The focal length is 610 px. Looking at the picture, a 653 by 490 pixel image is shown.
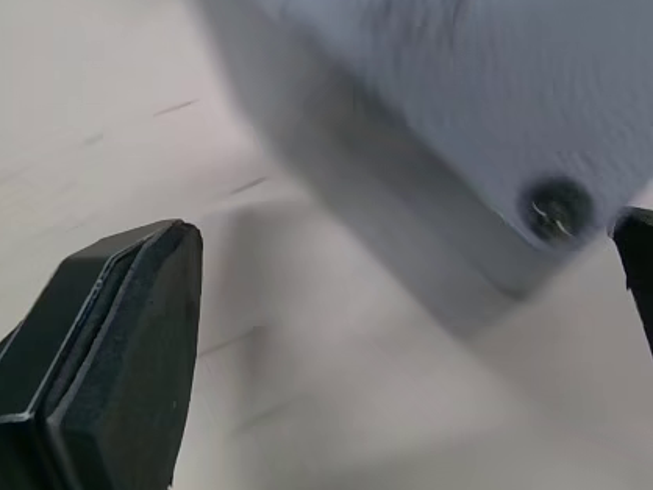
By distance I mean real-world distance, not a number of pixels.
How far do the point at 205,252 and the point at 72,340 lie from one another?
0.052 m

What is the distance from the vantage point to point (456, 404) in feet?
0.349

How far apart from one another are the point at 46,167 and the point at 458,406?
3.54 inches

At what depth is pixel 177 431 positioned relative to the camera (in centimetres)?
8.5

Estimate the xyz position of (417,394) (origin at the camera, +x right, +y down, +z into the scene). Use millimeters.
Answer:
(16, 26, 108)

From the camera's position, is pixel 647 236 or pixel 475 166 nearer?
pixel 475 166

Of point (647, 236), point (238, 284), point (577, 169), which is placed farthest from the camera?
point (238, 284)

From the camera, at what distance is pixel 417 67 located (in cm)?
6.4

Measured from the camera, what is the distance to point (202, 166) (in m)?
0.121

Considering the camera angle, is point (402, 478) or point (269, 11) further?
point (402, 478)

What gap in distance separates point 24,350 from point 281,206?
0.061 m

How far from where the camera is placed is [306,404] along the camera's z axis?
108mm

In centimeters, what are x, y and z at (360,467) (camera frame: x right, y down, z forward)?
(0.6, 3.7, 10.5)

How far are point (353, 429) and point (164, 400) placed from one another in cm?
3.9

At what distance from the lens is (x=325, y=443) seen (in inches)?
4.18

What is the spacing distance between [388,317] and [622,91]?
61 millimetres

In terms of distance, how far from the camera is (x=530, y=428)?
10.3 cm

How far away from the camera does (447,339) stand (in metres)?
0.110

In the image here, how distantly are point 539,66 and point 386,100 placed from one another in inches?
0.66

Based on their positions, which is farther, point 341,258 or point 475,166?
point 341,258

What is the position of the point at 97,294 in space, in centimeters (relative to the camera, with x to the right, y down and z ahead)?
(-2.6, 0.5, 7.1)

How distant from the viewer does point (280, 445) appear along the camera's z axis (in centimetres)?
10.6

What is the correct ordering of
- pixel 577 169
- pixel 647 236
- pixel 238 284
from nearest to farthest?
1. pixel 577 169
2. pixel 647 236
3. pixel 238 284
